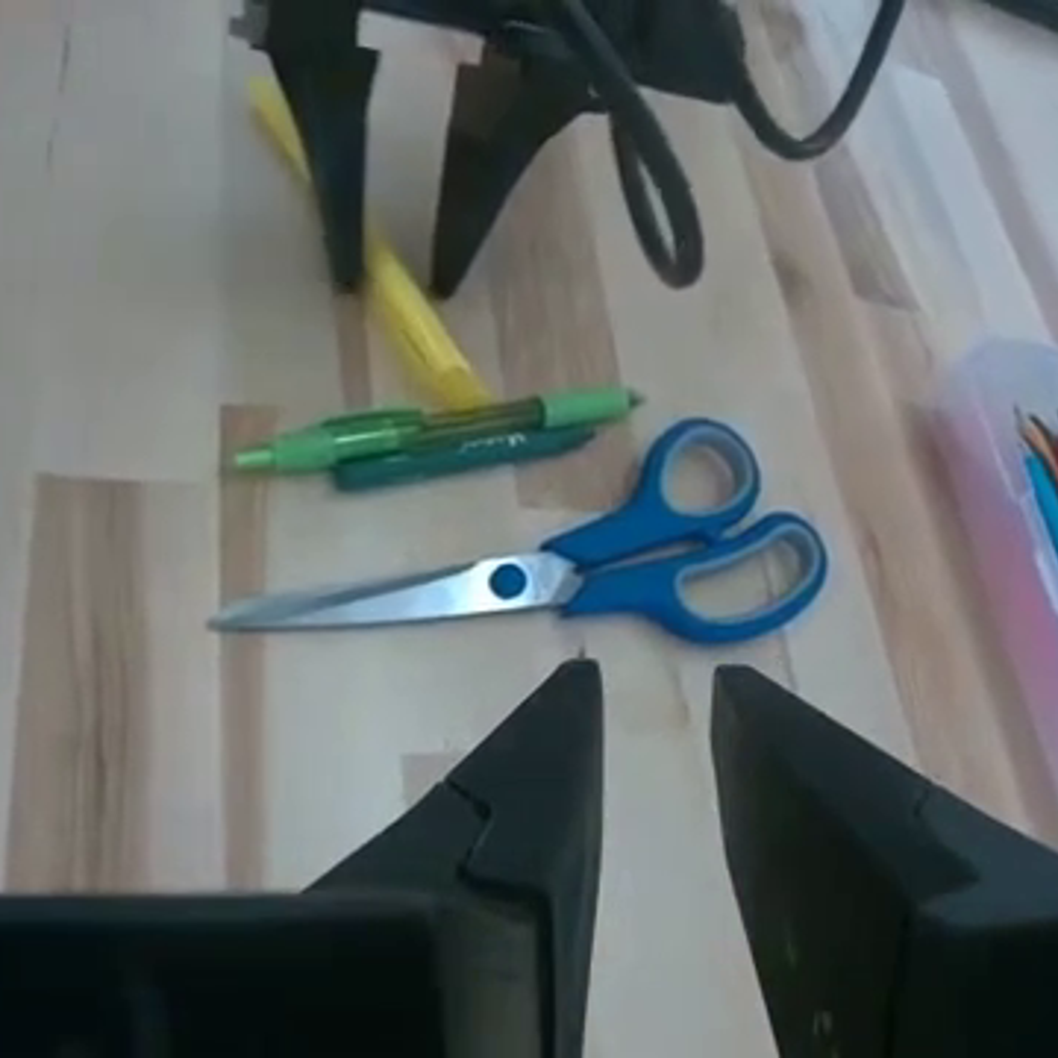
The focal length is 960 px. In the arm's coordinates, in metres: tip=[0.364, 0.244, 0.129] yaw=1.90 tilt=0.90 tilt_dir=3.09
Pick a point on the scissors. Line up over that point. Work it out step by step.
Scissors: pixel (589, 574)
Spot straight below the gripper: (353, 857)
Offset right in the picture ≈ 0.063 m
Offset up in the picture ≈ 0.086 m
Picture right, in the arm's axes = (cos(yaw), sin(yaw)) = (cos(1.90), sin(1.90)) = (-0.323, 0.946)
Picture up, in the arm's axes = (-sin(yaw), cos(yaw)) = (-0.946, -0.323)
Move = offset right * picture right + offset up * picture up = 0.063 * (-0.323, 0.946) + 0.086 * (-0.946, -0.323) = (-0.102, 0.032) m
Goal = tip + move = (0.364, 0.244) + (-0.102, 0.032) = (0.262, 0.276) m
Distance to move = sqrt((-0.102)^2 + 0.032^2) = 0.107 m
Already lined up (within 0.02 m)? 0.107 >= 0.02, so no
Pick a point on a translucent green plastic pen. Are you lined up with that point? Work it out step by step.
Translucent green plastic pen: pixel (395, 430)
Spot straight below the gripper: (353, 857)
Offset right in the picture ≈ -0.001 m
Offset up in the picture ≈ 0.119 m
Picture right, in the arm's axes = (cos(yaw), sin(yaw)) = (cos(1.90), sin(1.90)) = (-0.323, 0.946)
Picture up, in the arm's axes = (-sin(yaw), cos(yaw)) = (-0.946, -0.323)
Move = offset right * picture right + offset up * picture up = -0.001 * (-0.323, 0.946) + 0.119 * (-0.946, -0.323) = (-0.112, -0.039) m
Goal = tip + move = (0.364, 0.244) + (-0.112, -0.039) = (0.252, 0.205) m
Distance to move = sqrt((-0.112)^2 + (-0.039)^2) = 0.119 m
Lined up (within 0.02 m)? 0.119 >= 0.02, so no
